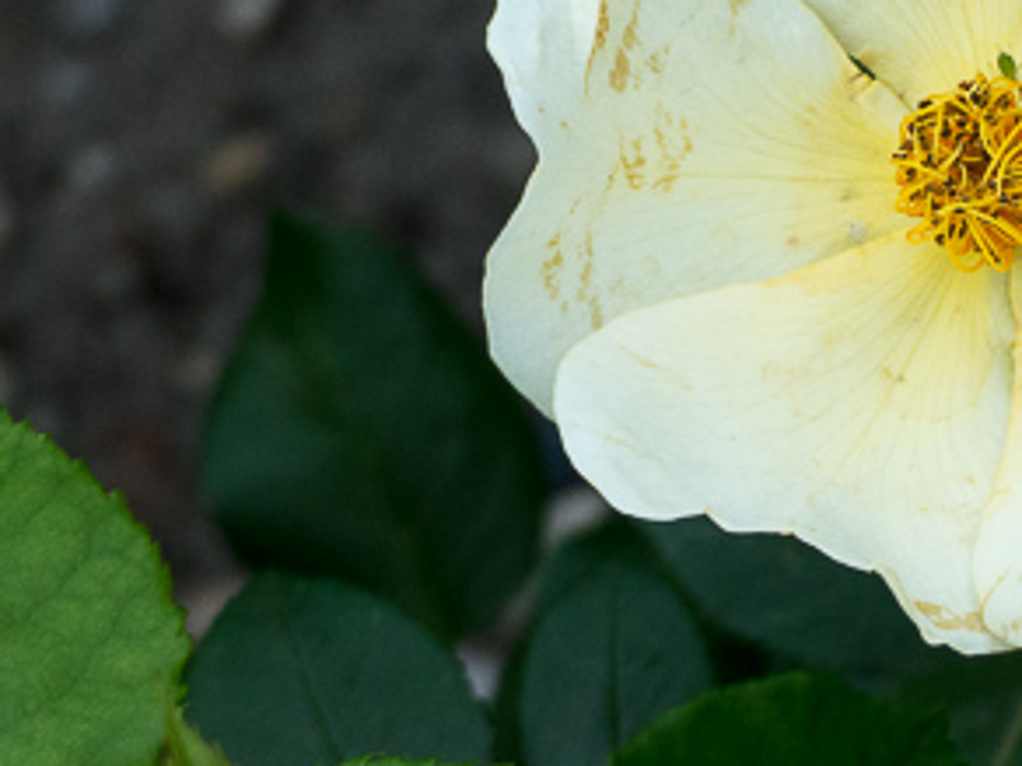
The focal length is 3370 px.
Question: please estimate depth for the white rose flower at [939, 152]
Give it in inches.
Answer: 10.4

Question: I'd like the distance from the camera to the flower center at [981, 173]. Give it in inches.
Answer: 10.4

